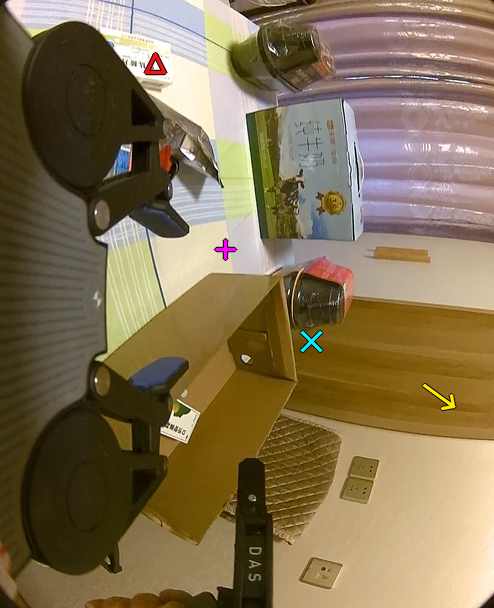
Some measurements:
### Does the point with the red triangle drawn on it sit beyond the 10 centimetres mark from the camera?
Yep

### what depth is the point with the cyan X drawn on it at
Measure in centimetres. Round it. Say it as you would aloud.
Eighty-five centimetres

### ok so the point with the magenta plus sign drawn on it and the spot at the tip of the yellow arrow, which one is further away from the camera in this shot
The spot at the tip of the yellow arrow

